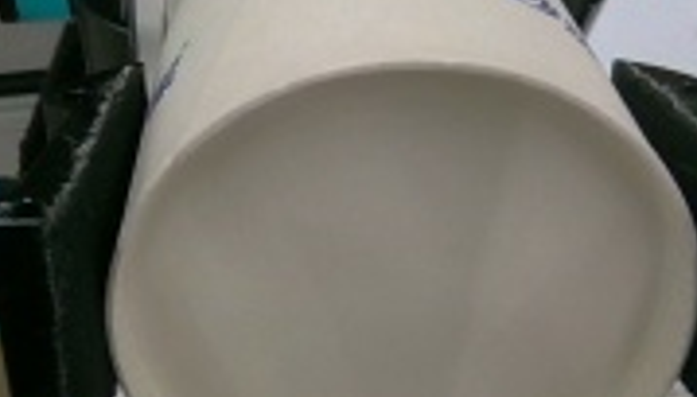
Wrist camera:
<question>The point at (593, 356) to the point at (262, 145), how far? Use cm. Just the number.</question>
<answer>3.9</answer>
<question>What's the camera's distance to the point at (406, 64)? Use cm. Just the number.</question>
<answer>6.7</answer>
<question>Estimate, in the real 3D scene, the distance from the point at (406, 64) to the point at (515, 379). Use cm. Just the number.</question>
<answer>3.5</answer>
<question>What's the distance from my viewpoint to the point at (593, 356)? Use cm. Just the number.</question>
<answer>8.3</answer>
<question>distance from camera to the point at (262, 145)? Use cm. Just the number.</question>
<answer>7.0</answer>
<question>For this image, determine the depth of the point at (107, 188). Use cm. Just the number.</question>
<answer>8.3</answer>
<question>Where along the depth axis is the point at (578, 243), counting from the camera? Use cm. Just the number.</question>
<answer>7.7</answer>
